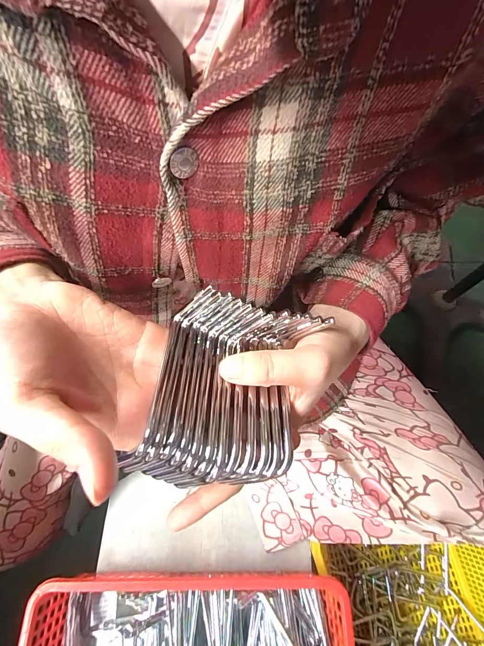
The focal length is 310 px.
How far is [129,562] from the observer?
1.421 ft

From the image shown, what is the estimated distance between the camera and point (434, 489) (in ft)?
1.19

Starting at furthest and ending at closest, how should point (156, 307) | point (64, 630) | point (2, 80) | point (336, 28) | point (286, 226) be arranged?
point (64, 630)
point (156, 307)
point (286, 226)
point (2, 80)
point (336, 28)

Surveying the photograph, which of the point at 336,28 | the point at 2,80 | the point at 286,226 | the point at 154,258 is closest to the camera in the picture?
the point at 336,28

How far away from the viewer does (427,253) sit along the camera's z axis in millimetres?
289

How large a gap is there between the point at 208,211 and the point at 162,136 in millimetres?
45

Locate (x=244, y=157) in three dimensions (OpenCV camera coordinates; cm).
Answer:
(0.2, -8.8, 16.5)

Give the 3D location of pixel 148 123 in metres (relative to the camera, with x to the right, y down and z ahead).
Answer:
(-0.047, -0.101, 0.157)

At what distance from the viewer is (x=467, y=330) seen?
1187mm

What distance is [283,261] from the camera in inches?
8.93

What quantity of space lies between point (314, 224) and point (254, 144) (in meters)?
0.06

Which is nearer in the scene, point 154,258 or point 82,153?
point 82,153

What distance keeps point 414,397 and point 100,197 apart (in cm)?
41.6

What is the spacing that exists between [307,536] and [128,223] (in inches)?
18.20

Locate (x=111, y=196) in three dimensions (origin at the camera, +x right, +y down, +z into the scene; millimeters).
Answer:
(-75, -73, 179)

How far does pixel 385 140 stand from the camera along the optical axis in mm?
164

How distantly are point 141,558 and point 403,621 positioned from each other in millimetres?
441

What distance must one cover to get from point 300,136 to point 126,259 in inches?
5.53

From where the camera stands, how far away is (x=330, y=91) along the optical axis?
0.14 meters

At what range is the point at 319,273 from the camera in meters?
0.28

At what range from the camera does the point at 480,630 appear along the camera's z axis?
0.49 meters

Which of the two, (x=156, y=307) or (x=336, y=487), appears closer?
(x=156, y=307)

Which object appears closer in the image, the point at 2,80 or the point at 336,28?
the point at 336,28
